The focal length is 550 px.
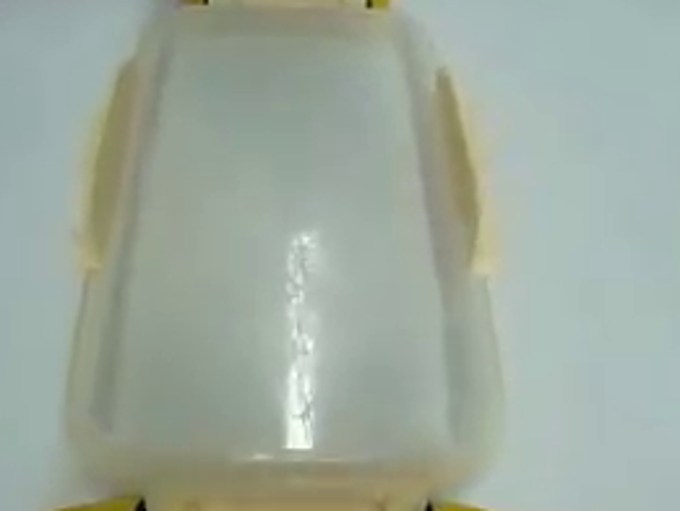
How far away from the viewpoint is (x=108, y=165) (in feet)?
0.509

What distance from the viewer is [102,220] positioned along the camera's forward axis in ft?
0.488

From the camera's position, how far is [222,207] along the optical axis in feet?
0.522

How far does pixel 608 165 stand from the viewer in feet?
0.635

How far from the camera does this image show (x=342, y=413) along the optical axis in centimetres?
13.7

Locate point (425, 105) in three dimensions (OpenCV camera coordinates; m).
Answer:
(0.032, -0.054, 0.193)

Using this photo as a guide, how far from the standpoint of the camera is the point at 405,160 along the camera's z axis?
179 millimetres

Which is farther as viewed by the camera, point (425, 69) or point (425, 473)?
point (425, 69)

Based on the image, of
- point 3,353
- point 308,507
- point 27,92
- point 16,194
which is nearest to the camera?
point 308,507

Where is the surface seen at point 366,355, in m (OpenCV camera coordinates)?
(0.007, 0.027, 0.146)

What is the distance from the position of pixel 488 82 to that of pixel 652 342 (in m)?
0.116

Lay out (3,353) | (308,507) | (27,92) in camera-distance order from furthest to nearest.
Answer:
1. (27,92)
2. (3,353)
3. (308,507)

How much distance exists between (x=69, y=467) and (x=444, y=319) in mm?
109

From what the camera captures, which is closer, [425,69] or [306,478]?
[306,478]

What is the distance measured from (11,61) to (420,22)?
6.85 inches

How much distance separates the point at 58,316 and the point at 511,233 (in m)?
0.140

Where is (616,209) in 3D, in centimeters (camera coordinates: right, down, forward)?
(10.2, -1.6, 18.3)

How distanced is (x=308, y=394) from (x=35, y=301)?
0.271 ft

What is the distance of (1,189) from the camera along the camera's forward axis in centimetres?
15.7

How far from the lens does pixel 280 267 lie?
15.5 cm

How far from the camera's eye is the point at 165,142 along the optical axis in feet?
0.553

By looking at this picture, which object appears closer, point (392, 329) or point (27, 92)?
point (392, 329)

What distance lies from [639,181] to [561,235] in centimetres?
5.2
